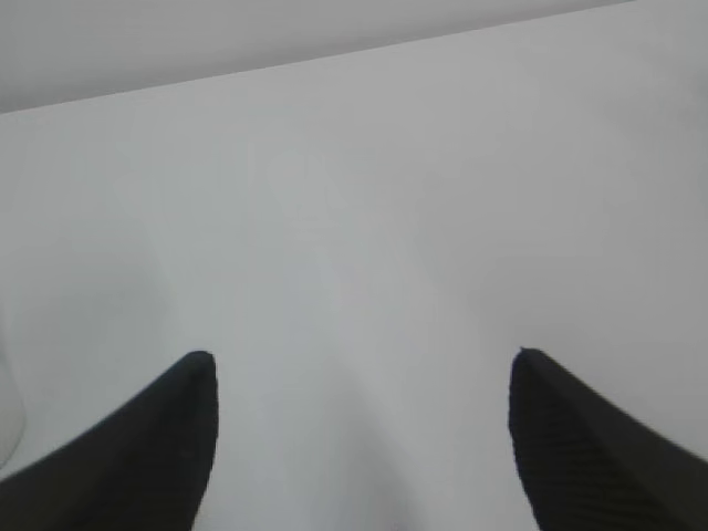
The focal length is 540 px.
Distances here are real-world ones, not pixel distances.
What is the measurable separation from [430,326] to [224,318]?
88 millimetres

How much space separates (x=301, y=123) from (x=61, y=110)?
6.30 inches

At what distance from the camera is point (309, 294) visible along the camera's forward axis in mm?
243

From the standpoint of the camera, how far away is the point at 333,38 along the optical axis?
45.7 centimetres

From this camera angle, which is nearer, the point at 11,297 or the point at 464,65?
the point at 11,297

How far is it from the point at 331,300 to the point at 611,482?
0.172 metres

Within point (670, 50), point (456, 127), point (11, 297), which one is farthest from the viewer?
point (670, 50)

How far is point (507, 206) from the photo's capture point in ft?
0.963

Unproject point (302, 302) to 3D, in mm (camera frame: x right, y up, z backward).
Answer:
(-23, -24, -239)

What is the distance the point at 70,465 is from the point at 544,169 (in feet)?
0.983

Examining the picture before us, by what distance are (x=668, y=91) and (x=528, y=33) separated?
0.137m

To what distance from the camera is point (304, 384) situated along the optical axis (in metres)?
0.206

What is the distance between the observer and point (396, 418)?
19.6 cm

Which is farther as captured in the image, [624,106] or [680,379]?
[624,106]

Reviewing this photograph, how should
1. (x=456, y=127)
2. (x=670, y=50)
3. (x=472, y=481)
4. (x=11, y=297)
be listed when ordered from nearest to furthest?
(x=472, y=481) < (x=11, y=297) < (x=456, y=127) < (x=670, y=50)

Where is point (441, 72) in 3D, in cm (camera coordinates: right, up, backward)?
(6.8, 13.6, -42.4)

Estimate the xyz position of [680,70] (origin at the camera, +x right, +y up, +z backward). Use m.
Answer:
(0.258, 0.140, -0.433)

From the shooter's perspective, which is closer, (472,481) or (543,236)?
(472,481)

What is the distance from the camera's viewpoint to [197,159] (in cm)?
32.5

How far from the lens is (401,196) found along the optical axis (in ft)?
0.985

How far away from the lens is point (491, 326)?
0.229m

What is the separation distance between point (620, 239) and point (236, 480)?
0.694ft

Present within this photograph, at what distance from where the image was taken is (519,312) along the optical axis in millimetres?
236
